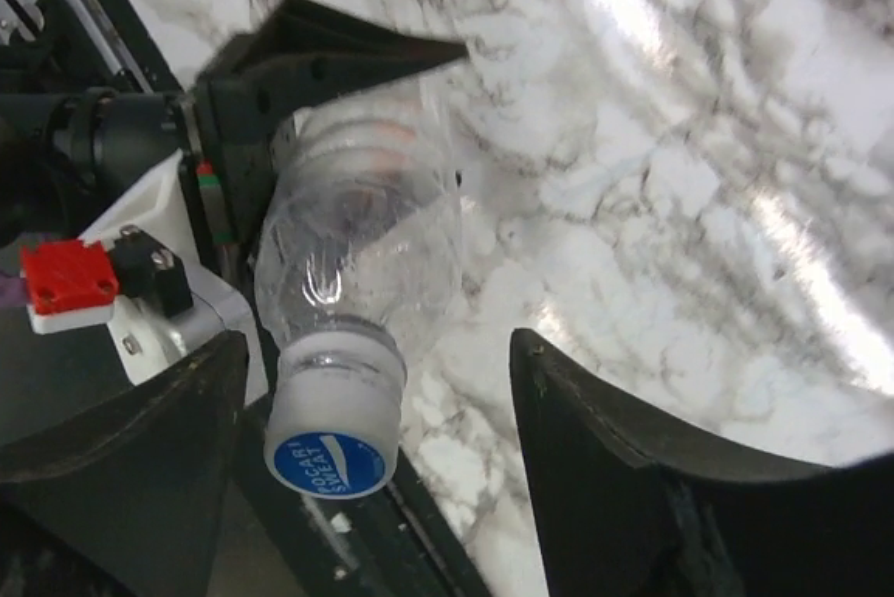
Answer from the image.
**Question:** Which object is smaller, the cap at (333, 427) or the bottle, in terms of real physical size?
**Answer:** the cap

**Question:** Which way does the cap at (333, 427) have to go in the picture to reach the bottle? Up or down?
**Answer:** up

